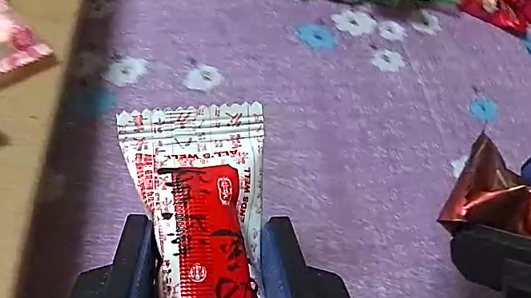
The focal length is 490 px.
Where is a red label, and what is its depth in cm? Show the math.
Position in the image: (215, 276)
Endpoints: (178, 248), (243, 238)
Apparent span = sqrt((243 - 178)**2 + (248 - 238)**2) = 66 px
Real span ~ 1.6 cm
Depth = focal length * real span / apparent span = 490 * 1.6 / 66 = 11.9 cm
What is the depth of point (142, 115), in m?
0.131
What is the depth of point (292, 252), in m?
0.104
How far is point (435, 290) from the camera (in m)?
0.176
